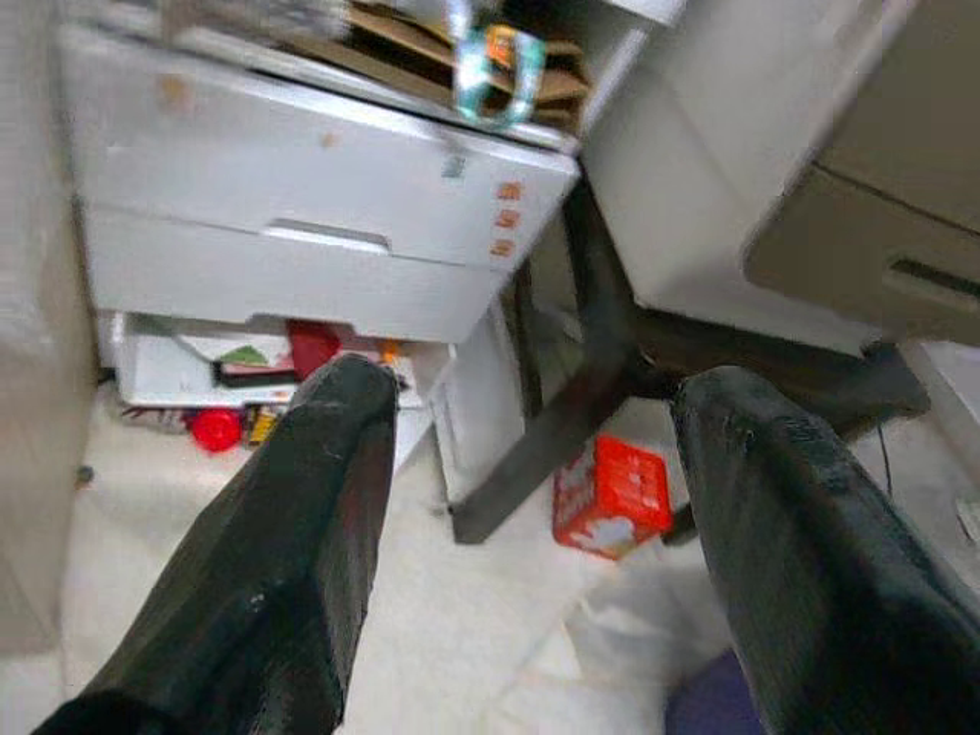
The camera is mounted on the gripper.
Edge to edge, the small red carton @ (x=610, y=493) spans 155 millimetres.
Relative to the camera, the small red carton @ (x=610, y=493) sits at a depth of 816 millimetres.
